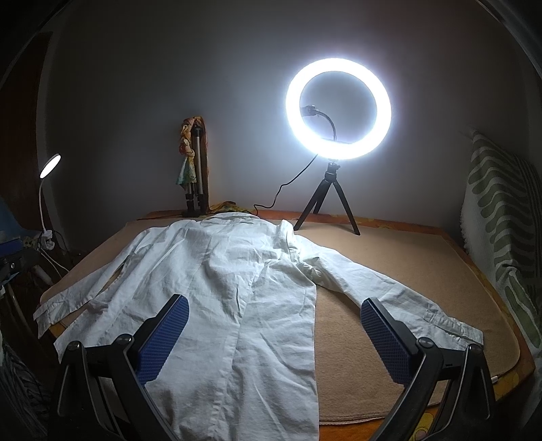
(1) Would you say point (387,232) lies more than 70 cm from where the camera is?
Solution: no
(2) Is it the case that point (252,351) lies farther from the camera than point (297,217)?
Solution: no
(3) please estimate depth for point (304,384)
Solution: It's about 19.7 cm away.
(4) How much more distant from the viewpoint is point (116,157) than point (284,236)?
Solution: Something like 21.4 cm.
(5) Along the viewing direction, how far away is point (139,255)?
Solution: Its depth is about 40.6 cm.
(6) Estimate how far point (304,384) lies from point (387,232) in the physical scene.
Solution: approx 49.8 cm
